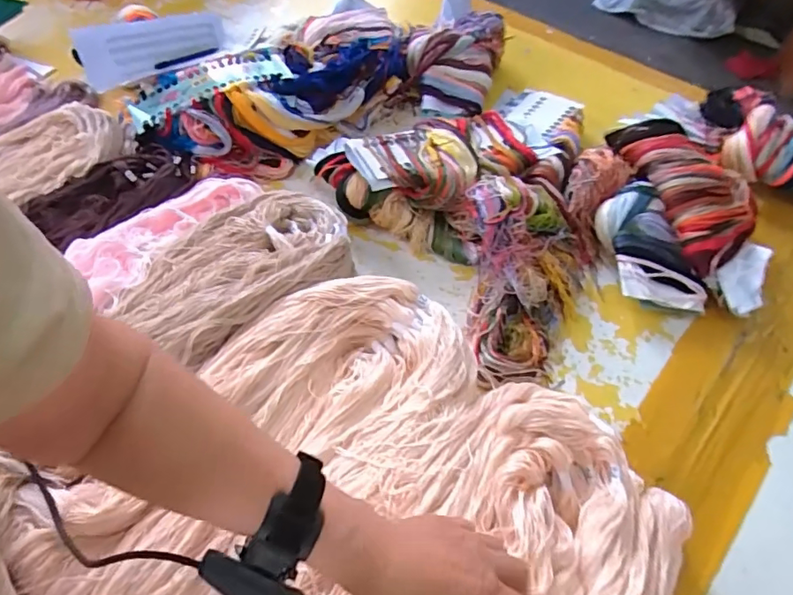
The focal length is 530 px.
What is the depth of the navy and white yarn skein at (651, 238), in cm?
69.8
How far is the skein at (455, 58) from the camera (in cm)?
93.1
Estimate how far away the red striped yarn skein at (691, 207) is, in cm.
71.1
